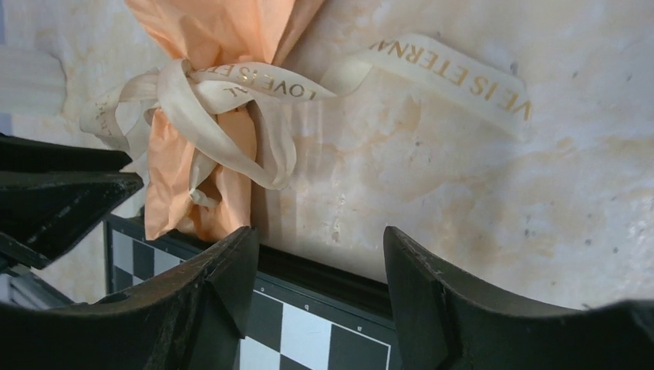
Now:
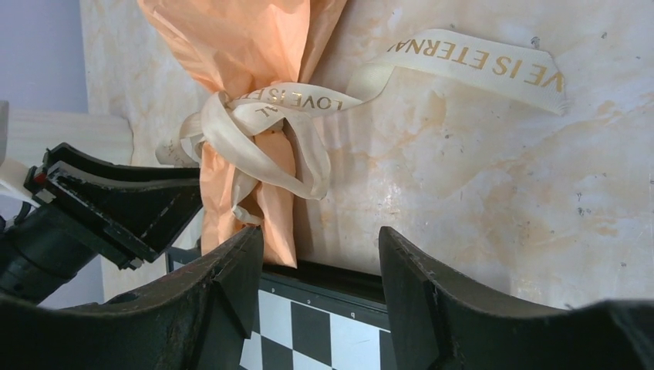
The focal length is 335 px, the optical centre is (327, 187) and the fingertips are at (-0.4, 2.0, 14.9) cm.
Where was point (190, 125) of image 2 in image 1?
[139, 87]
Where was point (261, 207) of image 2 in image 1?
[220, 190]
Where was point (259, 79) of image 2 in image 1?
[227, 51]
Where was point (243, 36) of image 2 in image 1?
[215, 3]
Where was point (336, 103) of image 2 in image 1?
[309, 93]
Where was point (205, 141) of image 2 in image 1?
[158, 108]
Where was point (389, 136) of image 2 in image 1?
[359, 132]
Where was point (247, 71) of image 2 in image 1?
[215, 41]
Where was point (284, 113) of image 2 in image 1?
[253, 96]
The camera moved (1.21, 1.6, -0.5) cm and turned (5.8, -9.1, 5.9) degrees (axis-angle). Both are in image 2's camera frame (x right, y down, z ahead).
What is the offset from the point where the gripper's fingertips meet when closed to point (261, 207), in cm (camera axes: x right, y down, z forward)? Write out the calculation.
In image 1: (220, 190)
Lens distortion: small
Without the rotation = (220, 190) rotated by (-5.8, 9.1, -5.9) degrees = (278, 231)
Shift in y = 231 - 207 = 24 px
Pixels from centre = 231 - 187 = 44 px
Depth = (focal length · move down - pixels from centre · move ahead) / shift = (335 · 1.6 - 44 · (-0.5)) / 24 = (536 - (-22)) / 24 = 558 / 24 = 23.2 cm
Right of the camera = (x - centre x) · depth / focal length = (261 - 327) · 23.2 / 335 = -4.6 cm
Down from the camera = (y - centre y) · depth / focal length = (207 - 187) · 23.2 / 335 = 1.4 cm
Offset = (right, down, depth) - fingertips = (-4.6, 1.4, 23.2) - (-0.4, 2.0, 14.9) = (-4.2, -0.6, 8.3) cm
Between the fingers? no
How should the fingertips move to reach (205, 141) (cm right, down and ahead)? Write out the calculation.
In image 1: (158, 108)
Lens distortion: small
Without the rotation = (158, 108) rotated by (-5.8, 9.1, -5.9) degrees = (217, 161)
Shift in y = 161 - 141 = 20 px
Pixels from centre = 161 - 187 = -26 px
Depth = (focal length · move down - pixels from centre · move ahead) / shift = (335 · 1.6 - (-26) · (-0.5)) / 20 = (536 - 13) / 20 = 523 / 20 = 26.1 cm
Right of the camera = (x - centre x) · depth / focal length = (205 - 327) · 26.1 / 335 = -9.5 cm
Down from the camera = (y - centre y) · depth / focal length = (141 - 187) · 26.1 / 335 = -3.6 cm
Offset = (right, down, depth) - fingertips = (-9.5, -3.6, 26.1) - (-0.4, 2.0, 14.9) = (-9.1, -5.6, 11.2) cm
Between the fingers? no
